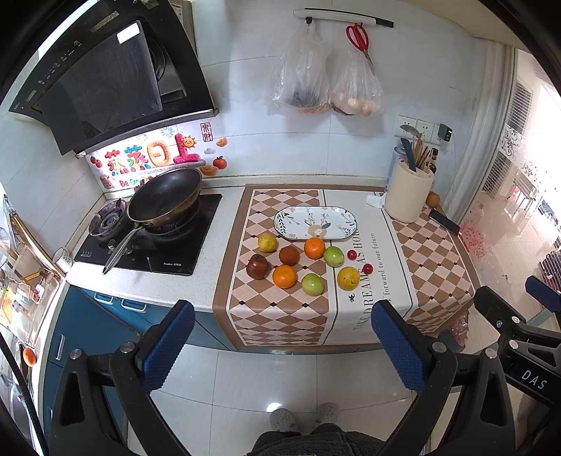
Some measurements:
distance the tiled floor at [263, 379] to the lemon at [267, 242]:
89.6 cm.
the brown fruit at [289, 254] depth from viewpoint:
60.0 cm.
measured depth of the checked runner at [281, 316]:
53.8 cm.
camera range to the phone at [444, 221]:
71.0 cm.
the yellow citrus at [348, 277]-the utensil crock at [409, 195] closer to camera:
The yellow citrus.
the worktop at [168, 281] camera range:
59.7 cm.
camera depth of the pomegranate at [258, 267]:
56.6 cm.
